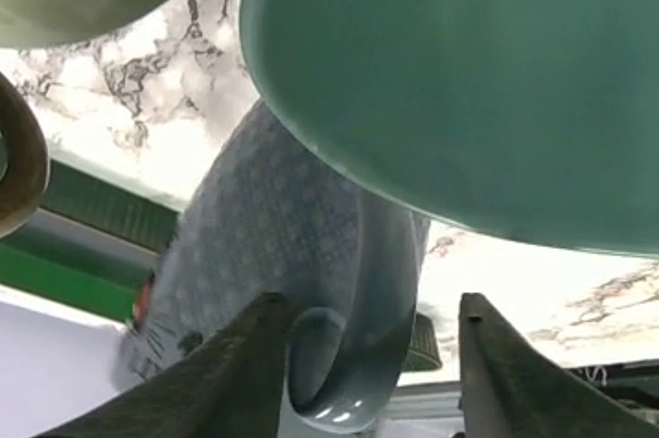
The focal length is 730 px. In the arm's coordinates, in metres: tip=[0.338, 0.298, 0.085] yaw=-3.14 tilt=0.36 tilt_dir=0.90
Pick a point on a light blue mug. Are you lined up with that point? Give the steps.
Light blue mug: at (273, 221)
Spot straight below the gripper: (373, 311)
Gap right in the image ~ -0.022 m
Gap up in the image ~ 0.011 m
Image right, in the arm's axes = (cos(yaw), sin(yaw)) = (cos(-3.14), sin(-3.14)) = (-1.000, -0.002)
Image up, in the arm's axes = (-sin(yaw), cos(yaw)) = (0.002, -1.000)
Move = gap right * image right + gap up * image up = -0.022 * (-1.000, -0.002) + 0.011 * (0.002, -1.000) = (0.022, -0.011) m
Target = tip + move = (0.338, 0.298) + (0.022, -0.011) = (0.360, 0.287) m
Length of the move = sqrt(0.022**2 + (-0.011)**2) = 0.025 m
Lined up (within 0.02 m)? 0.025 >= 0.02, so no
